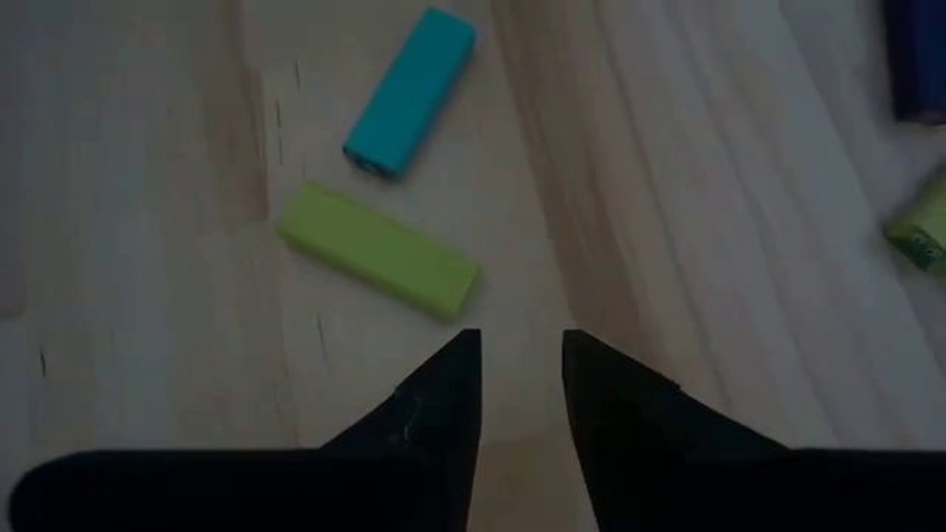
Query: Does the yellow-green block at pixel column 380, row 250 come in wider than 5 cm?
Result: no
Query: To get the yellow-green block at pixel column 380, row 250 to the cyan block at pixel column 410, row 92, which way does it have to go in the frame: down or up?
Result: up
